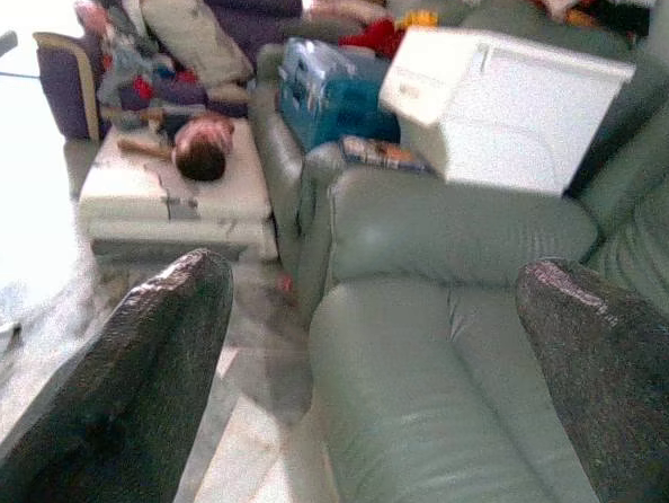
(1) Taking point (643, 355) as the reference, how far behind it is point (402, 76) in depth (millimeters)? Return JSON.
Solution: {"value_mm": 1026}
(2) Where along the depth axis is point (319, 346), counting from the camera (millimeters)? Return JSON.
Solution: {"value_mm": 845}
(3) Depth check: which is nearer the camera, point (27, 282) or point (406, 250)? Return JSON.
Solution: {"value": "point (406, 250)"}
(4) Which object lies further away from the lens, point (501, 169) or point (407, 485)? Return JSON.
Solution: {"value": "point (501, 169)"}
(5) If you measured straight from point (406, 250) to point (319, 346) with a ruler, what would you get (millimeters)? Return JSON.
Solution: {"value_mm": 241}
